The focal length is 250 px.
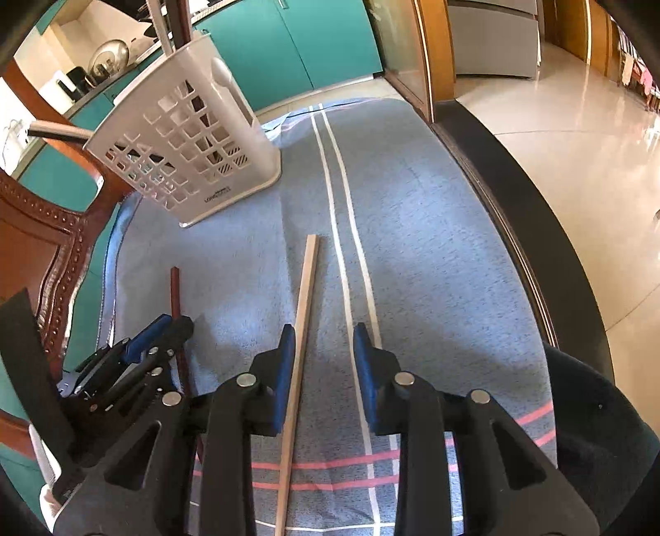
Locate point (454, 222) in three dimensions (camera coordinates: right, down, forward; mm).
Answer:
(77, -27, 138)

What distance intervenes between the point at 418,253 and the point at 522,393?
99 millimetres

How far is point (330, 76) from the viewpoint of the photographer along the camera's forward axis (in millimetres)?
1155

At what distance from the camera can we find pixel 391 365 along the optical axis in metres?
0.088

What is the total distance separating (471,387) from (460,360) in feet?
0.048

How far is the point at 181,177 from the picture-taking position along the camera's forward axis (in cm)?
20.3

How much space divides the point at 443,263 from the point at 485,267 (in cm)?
2.5

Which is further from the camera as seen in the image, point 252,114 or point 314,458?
point 252,114

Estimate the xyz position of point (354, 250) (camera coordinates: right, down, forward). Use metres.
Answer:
(0.018, -0.011, 0.165)

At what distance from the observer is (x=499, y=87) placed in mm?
890

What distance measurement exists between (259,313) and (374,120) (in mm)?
205

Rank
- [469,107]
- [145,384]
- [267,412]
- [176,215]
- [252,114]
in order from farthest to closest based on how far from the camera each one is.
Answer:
[469,107], [176,215], [252,114], [145,384], [267,412]

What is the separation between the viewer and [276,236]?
0.642ft

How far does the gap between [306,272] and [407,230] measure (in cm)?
7.1

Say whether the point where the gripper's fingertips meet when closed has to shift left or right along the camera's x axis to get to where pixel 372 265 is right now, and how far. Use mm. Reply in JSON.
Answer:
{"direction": "right", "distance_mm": 27}

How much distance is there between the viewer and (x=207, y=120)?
0.162m

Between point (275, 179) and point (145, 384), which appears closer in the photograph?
point (145, 384)

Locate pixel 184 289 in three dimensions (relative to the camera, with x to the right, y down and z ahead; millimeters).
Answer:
(-134, 20, 210)

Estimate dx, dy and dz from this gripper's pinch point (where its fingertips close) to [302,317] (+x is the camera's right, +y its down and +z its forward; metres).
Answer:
(-0.016, -0.006, 0.023)

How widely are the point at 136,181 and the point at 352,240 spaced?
0.714 feet

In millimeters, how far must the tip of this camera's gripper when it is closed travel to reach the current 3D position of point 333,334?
14

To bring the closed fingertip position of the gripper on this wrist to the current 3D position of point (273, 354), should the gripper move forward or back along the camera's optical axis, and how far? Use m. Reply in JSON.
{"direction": "back", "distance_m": 0.034}

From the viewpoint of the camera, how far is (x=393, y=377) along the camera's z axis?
79mm

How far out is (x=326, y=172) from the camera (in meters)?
0.206

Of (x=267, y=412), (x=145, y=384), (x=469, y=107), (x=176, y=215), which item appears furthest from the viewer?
(x=469, y=107)

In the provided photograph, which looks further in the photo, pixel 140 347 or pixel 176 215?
pixel 176 215

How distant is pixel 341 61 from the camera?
3.517ft
